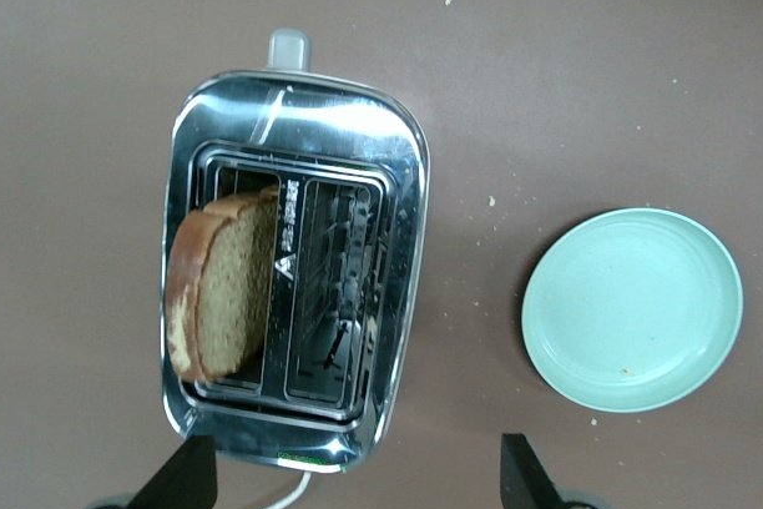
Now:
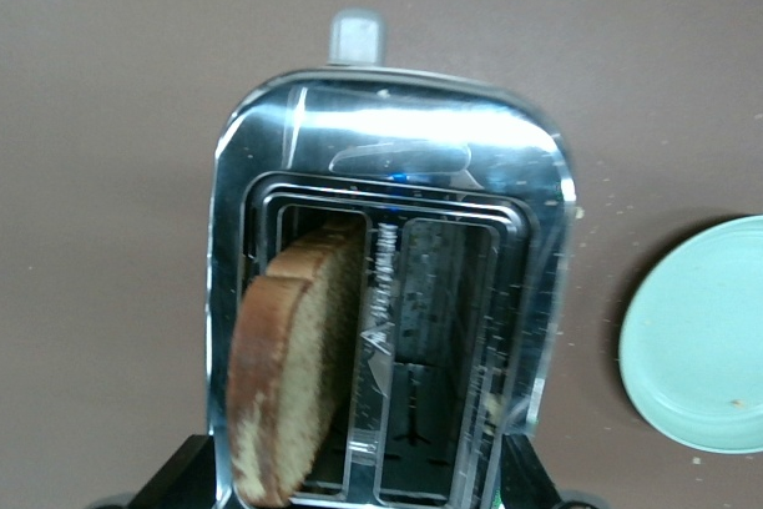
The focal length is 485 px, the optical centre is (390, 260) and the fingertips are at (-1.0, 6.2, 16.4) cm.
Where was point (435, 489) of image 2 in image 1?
[331, 393]
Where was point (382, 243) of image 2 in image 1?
[289, 196]
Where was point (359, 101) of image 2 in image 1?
[273, 93]
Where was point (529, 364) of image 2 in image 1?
[395, 292]
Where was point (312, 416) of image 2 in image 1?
[238, 327]
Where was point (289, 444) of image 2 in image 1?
[212, 335]
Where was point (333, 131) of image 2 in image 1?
[255, 113]
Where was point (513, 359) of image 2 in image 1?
[383, 288]
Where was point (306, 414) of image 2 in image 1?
[231, 321]
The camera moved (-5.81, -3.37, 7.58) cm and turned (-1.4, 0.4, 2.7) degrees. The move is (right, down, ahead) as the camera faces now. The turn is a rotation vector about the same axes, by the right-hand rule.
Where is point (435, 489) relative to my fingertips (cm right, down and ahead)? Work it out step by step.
Match in image 1: (331, 393)
Lens distortion: small
Without the rotation = (331, 393) rotated by (1.4, -0.4, -2.7) degrees = (334, 383)
Disparity in y = 383 − 489 = -106 px
Pixels from centre = 383 − 260 = 123 px
Depth = (focal length × move down − pixels from centre × move ahead) / disparity = (485 × (-3.37) − 123 × 7.58) / (-106) = (-1634.45 − 932.34) / (-106) = -2566.79 / (-106) = 24.2 cm
Right of the camera = (x − centre x) × depth / focal length = (435 − 390) × 24.2 / 485 = 2.2 cm
Down from the camera = (y − centre y) × depth / focal length = (489 − 260) × 24.2 / 485 = 11.4 cm
Offset = (right, down, depth) − fingertips = (2.2, 11.4, 24.2) − (-1.0, 6.2, 16.4) = (3.2, 5.2, 7.8) cm
Between the fingers? no
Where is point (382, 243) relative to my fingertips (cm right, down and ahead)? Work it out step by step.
Match in image 1: (289, 196)
Lens distortion: small
Without the rotation = (289, 196) rotated by (1.4, -0.4, -2.7) degrees = (282, 189)
Disparity in x = 282 − 382 = -100 px
Pixels from centre = 282 − 390 = -108 px
Depth = (focal length × move right − pixels from centre × move ahead) / disparity = (485 × (-5.81) − (-108) × 7.58) / (-100) = (-2817.85 − (-818.64)) / (-100) = -1999.21 / (-100) = 20.0 cm
Right of the camera = (x − centre x) × depth / focal length = (382 − 390) × 20.0 / 485 = -0.3 cm
Down from the camera = (y − centre y) × depth / focal length = (243 − 260) × 20.0 / 485 = -0.7 cm
Offset = (right, down, depth) − fingertips = (-0.3, -0.7, 20.0) − (-1.0, 6.2, 16.4) = (0.7, -6.9, 3.6) cm
Between the fingers? no
